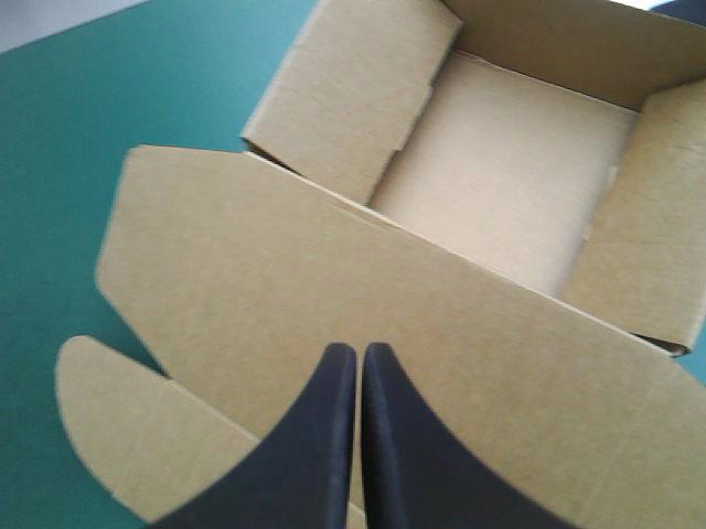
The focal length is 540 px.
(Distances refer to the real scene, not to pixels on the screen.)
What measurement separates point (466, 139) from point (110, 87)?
1.143 feet

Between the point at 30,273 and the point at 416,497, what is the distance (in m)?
0.515

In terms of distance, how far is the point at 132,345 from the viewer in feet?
1.472

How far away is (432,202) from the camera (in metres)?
0.429

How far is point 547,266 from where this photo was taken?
0.396 metres

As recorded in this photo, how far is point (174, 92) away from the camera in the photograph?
519 millimetres

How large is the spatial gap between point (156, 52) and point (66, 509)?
16.10 inches

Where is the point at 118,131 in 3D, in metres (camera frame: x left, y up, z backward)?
(0.220, 0.102, -0.519)

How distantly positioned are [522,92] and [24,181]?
1.510 ft

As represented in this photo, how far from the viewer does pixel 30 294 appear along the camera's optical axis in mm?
483

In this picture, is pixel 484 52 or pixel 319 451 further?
pixel 484 52

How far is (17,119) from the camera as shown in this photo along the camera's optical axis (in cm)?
54.8

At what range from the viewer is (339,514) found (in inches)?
2.44

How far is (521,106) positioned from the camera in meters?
0.443

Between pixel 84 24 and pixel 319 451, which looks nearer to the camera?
pixel 319 451

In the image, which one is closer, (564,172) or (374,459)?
(374,459)

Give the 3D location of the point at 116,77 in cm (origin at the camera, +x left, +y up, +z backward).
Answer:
(23.0, 15.9, -54.0)

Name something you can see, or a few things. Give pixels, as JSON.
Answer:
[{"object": "flat lid", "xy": [332, 266]}]
